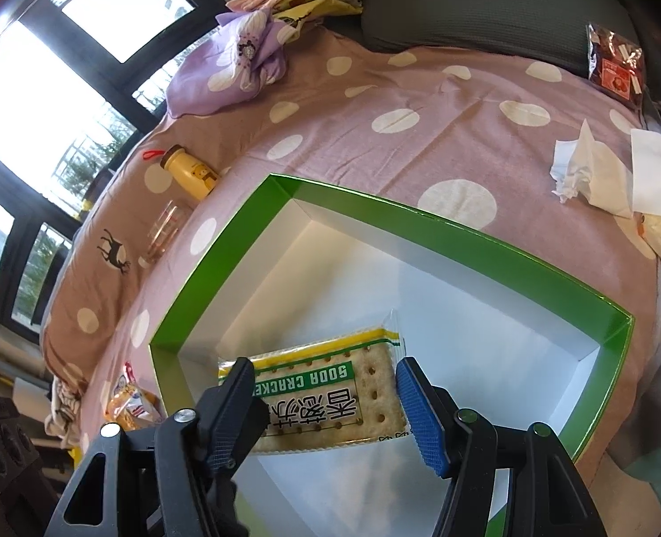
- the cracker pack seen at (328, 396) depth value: 112 mm
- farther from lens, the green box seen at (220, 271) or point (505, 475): the green box seen at (220, 271)
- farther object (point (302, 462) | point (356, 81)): point (356, 81)
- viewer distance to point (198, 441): 61 mm
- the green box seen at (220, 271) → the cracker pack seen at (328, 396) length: 167 mm
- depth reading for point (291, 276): 254 mm
